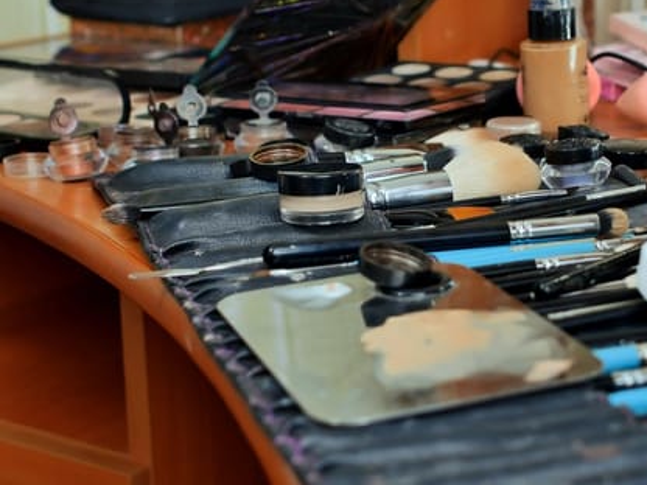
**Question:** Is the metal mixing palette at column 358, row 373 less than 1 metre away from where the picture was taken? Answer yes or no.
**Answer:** yes

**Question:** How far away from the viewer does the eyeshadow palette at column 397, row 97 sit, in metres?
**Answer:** 1.243 metres

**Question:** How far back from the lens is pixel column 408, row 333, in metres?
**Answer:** 0.789 metres

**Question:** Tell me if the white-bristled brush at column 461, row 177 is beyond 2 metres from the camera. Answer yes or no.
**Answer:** no

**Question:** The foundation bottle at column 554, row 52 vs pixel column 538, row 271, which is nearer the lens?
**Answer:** pixel column 538, row 271

